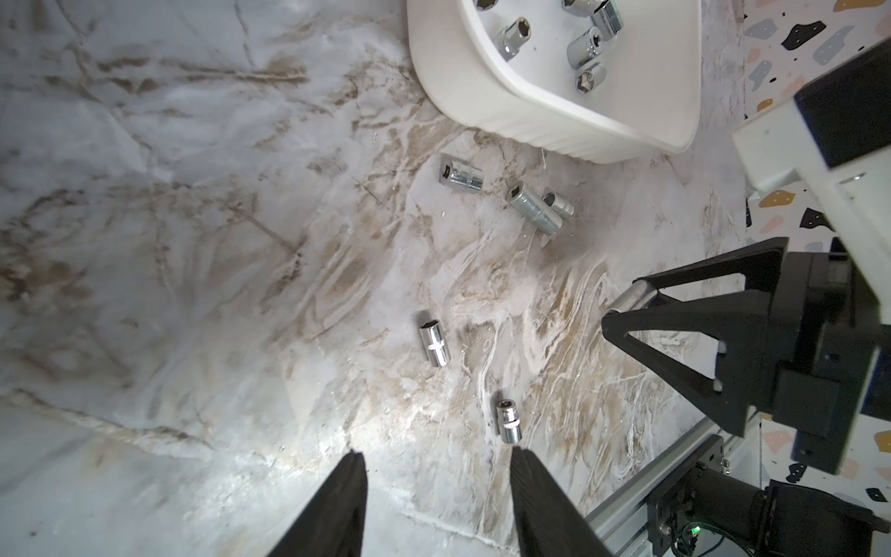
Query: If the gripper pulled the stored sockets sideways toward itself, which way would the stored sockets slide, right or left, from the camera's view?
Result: left
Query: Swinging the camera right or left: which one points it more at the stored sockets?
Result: right
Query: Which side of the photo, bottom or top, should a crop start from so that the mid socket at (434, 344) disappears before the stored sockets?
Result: bottom
